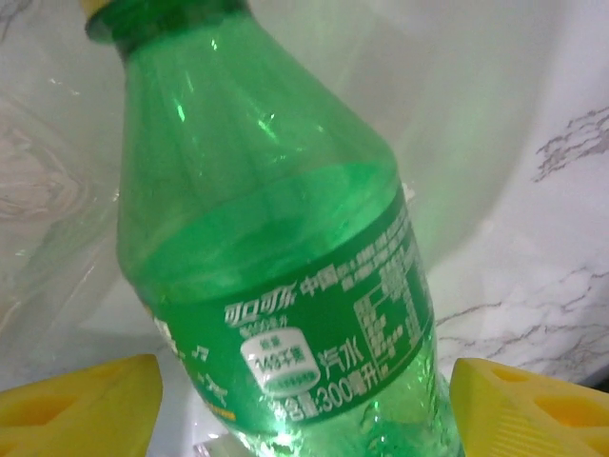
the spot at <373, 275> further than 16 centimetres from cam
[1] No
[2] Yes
[1] No
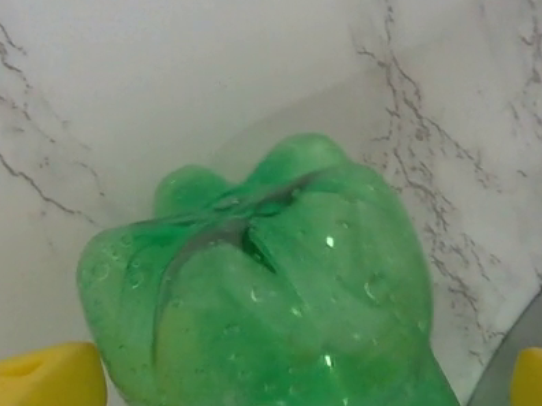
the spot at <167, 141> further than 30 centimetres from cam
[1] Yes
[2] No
[2] No
